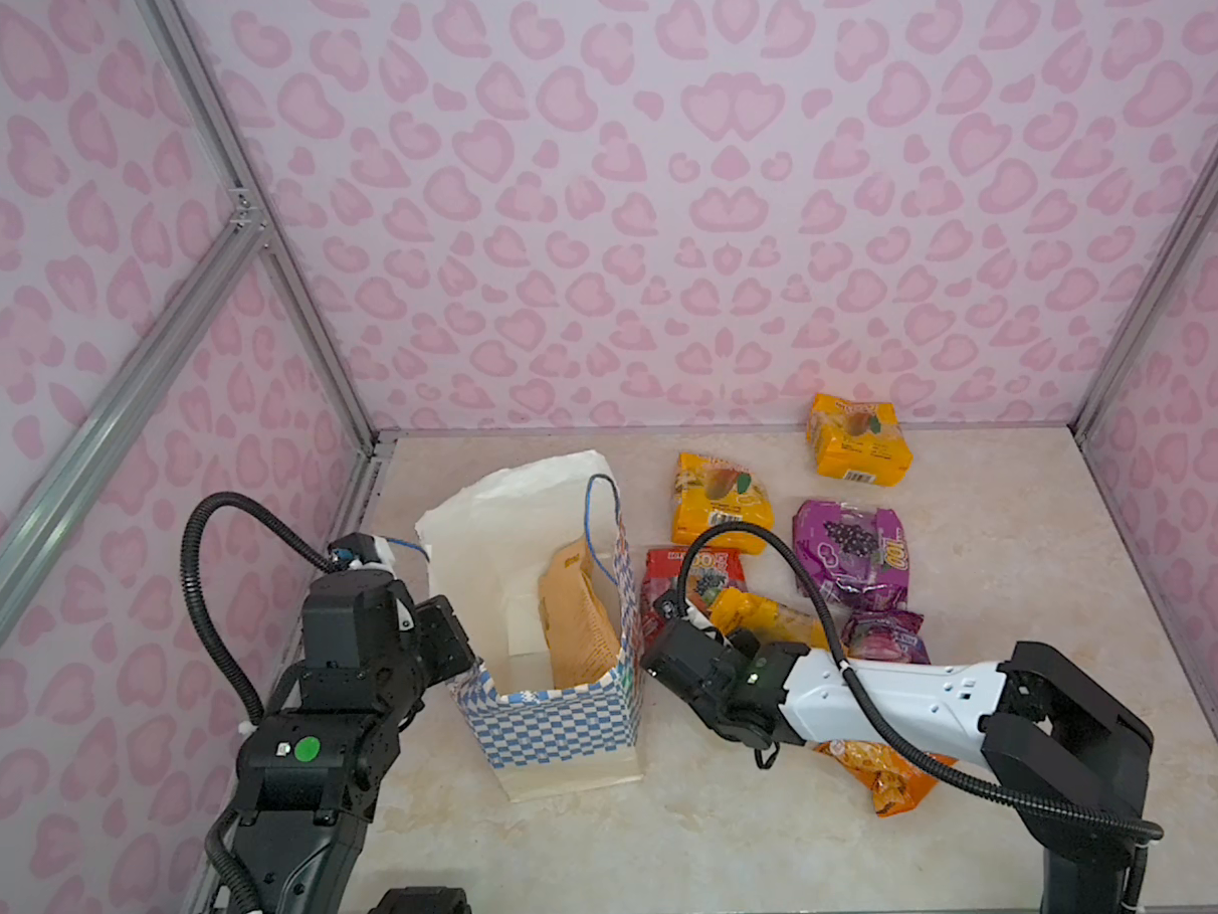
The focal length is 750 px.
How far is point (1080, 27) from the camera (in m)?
0.824
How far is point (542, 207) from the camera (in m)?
0.972
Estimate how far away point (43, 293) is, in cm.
66.4
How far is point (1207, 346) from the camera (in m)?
0.995
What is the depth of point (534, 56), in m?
0.842
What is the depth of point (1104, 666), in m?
0.966
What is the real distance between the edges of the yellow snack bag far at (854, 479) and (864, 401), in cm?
14.2
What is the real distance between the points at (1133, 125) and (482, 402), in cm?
96.7
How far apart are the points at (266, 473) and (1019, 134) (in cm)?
105.0
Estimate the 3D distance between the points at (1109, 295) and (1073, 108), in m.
0.298
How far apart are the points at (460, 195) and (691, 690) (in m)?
0.684
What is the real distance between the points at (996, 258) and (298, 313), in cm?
96.6
